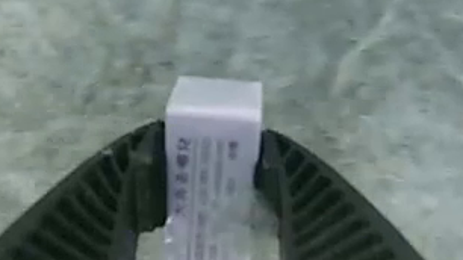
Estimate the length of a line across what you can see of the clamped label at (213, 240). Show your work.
Actual span: about 1.7 cm
Edge pixels: (163, 238), (251, 242)
Apparent span = sqrt((251 - 163)^2 + (242 - 238)^2) = 88 px
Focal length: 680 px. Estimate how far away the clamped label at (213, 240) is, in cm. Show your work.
Depth = focal length * actual span / apparent span = 680 * 1.7 / 88 = 13.1 cm
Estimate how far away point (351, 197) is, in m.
0.111
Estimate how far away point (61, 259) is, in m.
0.097
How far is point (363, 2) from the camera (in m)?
0.172
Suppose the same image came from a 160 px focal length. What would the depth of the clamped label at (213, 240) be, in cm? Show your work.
Depth = focal length * actual span / apparent span = 160 * 1.7 / 88 = 3.1 cm
